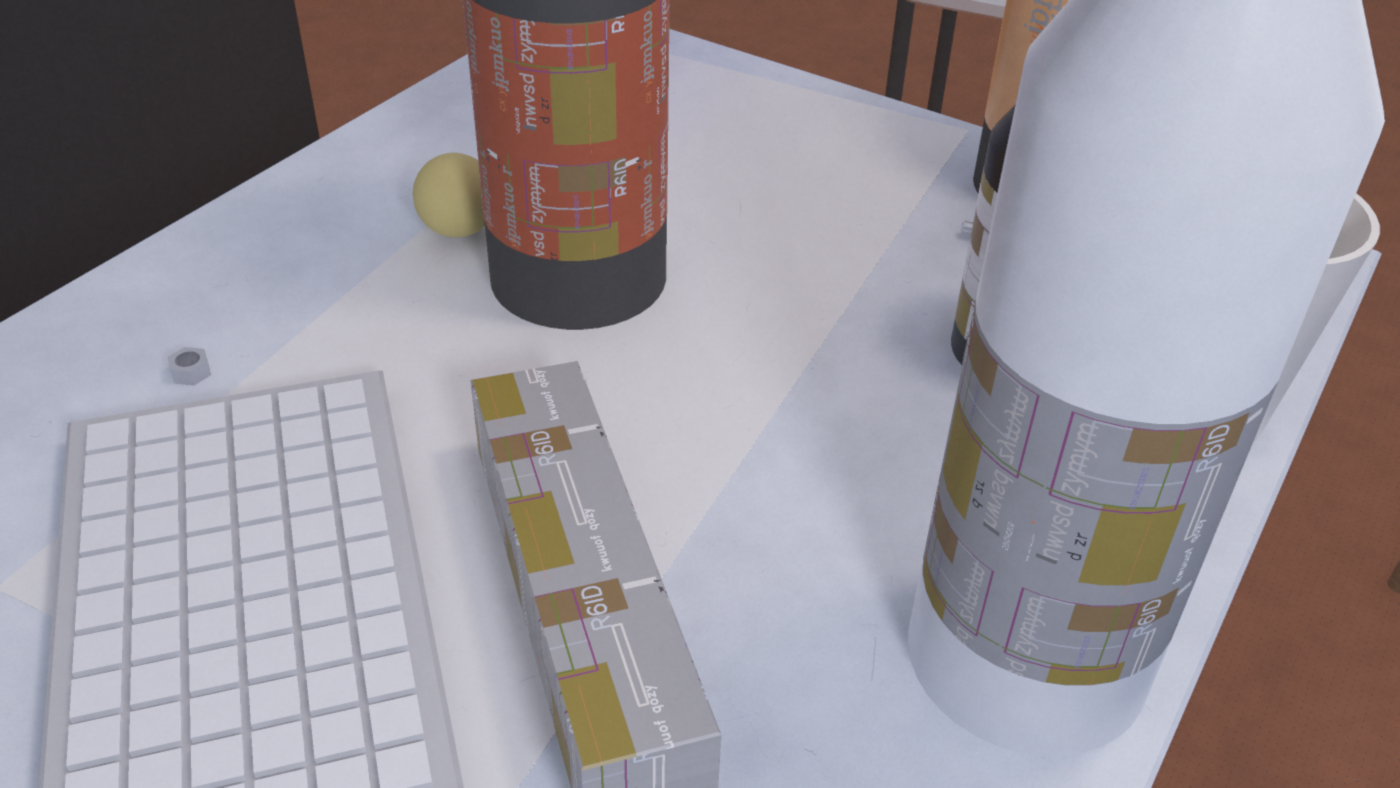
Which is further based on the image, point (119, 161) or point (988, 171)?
point (119, 161)

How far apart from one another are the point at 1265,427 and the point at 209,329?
48.6 cm

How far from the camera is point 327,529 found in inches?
19.72

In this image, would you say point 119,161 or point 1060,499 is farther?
point 119,161

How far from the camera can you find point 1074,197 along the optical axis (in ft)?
1.06

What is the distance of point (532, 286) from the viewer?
0.61 meters

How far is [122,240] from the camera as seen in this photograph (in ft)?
3.36

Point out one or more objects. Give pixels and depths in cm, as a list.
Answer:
- ball (450, 195): 65.0 cm

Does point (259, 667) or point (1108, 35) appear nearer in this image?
point (1108, 35)

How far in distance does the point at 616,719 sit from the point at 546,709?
0.06 metres

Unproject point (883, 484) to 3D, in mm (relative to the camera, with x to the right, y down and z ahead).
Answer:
(77, 38, 552)

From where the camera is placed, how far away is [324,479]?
521 millimetres

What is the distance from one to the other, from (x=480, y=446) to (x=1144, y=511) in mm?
276

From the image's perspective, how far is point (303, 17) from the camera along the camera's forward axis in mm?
2901

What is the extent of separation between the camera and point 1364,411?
6.527 feet

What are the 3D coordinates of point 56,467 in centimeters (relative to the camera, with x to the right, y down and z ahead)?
(-26.8, 3.1, 54.7)

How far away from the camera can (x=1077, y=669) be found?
16.60 inches

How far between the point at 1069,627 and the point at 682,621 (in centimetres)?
14.9
